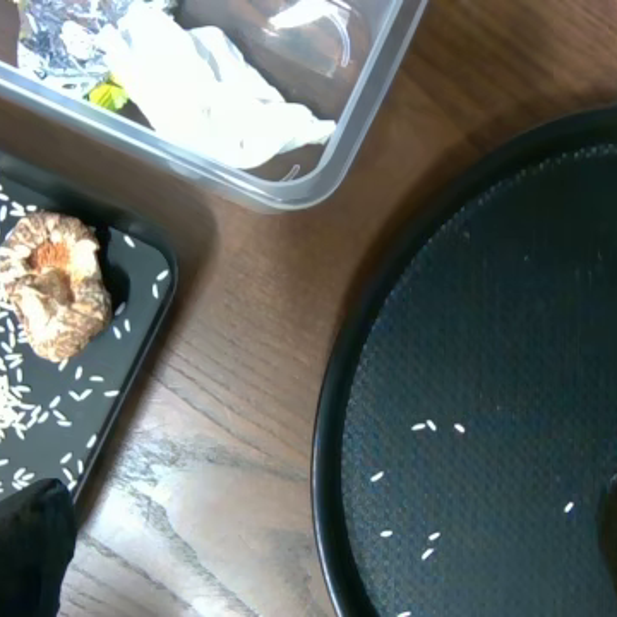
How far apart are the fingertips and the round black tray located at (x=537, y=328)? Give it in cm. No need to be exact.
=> Approximately 22 centimeters.
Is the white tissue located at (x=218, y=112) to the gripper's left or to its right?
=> Left.
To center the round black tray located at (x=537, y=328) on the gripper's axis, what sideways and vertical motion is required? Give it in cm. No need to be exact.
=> Right by 10 centimeters, then down by 6 centimeters.
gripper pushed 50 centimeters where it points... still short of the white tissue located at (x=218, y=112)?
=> No.
